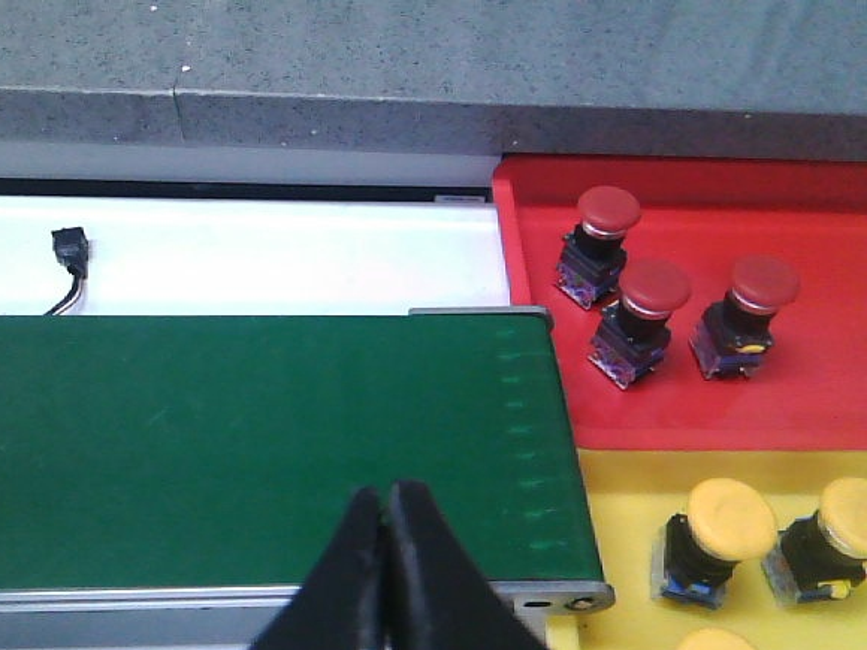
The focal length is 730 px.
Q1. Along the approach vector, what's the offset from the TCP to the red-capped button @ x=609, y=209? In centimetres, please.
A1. 34.6

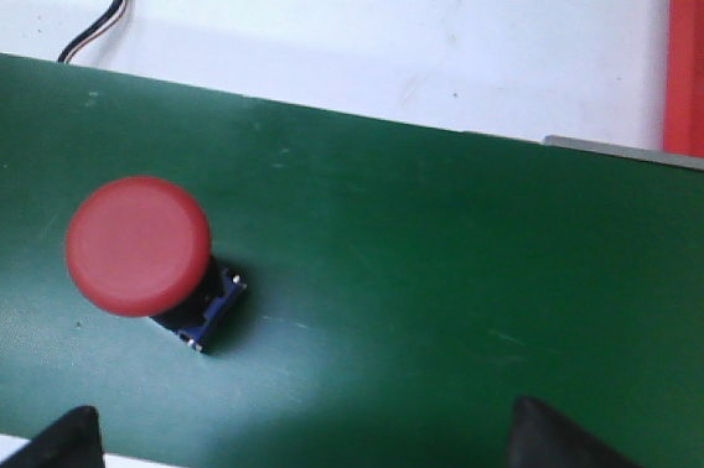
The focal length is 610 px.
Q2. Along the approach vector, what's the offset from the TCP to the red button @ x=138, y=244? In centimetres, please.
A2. 4.2

